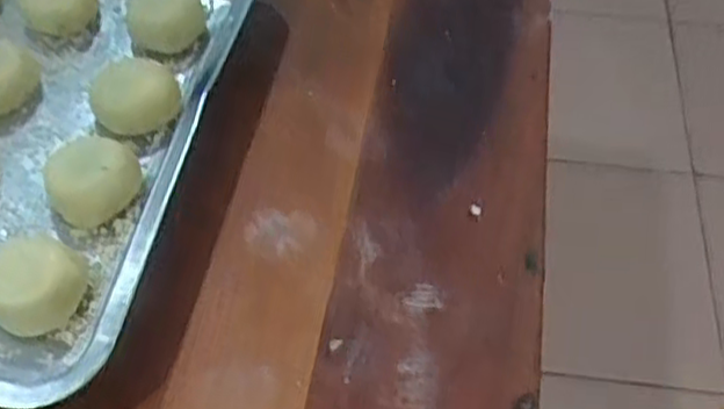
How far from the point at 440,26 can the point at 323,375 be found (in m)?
0.551

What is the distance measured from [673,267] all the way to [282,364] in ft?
3.805

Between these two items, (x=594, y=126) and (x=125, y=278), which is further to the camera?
(x=594, y=126)

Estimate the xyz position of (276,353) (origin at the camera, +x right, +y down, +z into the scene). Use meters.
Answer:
(-0.047, 0.082, 0.456)

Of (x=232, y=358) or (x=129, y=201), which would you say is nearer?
(x=232, y=358)

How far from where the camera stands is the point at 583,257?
1.072m

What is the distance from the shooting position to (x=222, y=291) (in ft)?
1.586

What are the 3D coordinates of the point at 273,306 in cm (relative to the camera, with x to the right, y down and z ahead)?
(-5.0, 5.8, 47.3)

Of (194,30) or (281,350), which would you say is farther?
(194,30)

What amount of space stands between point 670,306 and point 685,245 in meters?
0.153

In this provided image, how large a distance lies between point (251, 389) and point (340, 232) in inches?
4.39

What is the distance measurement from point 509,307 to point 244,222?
0.167m

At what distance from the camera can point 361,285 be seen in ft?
1.583

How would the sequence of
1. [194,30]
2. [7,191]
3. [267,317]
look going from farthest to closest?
[194,30], [7,191], [267,317]

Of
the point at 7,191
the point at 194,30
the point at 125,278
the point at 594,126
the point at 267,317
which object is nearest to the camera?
the point at 125,278

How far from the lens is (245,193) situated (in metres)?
0.535

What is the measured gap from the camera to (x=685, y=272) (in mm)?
1448

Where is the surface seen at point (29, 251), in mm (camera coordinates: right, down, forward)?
(-181, 26, 451)

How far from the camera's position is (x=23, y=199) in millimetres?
511

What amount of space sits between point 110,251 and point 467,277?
9.93 inches

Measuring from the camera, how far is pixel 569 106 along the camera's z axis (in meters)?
0.931

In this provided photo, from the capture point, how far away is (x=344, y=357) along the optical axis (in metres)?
0.458

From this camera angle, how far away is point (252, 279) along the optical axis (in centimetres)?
48.4
